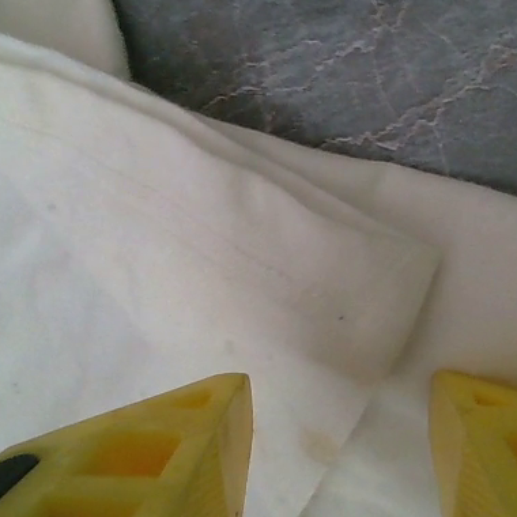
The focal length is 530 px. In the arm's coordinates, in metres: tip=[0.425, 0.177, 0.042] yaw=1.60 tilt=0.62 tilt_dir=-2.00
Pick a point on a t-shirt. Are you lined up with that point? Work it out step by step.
T-shirt: at (102, 229)
Going straight down, the gripper lands at: (388, 355)
Offset right in the image ≈ -0.075 m
Offset up in the image ≈ 0.019 m
Image right, in the arm's axes = (cos(yaw), sin(yaw)) = (cos(1.60), sin(1.60)) = (-0.029, 1.000)
Image up, in the arm's axes = (-sin(yaw), cos(yaw)) = (-1.000, -0.029)
Move = offset right × image right + offset up × image up = -0.075 × (-0.029, 1.000) + 0.019 × (-1.000, -0.029) = (-0.017, -0.076) m
Target = tip + move = (0.425, 0.177) + (-0.017, -0.076) = (0.408, 0.101) m
Distance to move = √((-0.017)² + (-0.076)²) = 0.078 m
Lined up (within 0.02 m)? 0.078 ≥ 0.02, so no
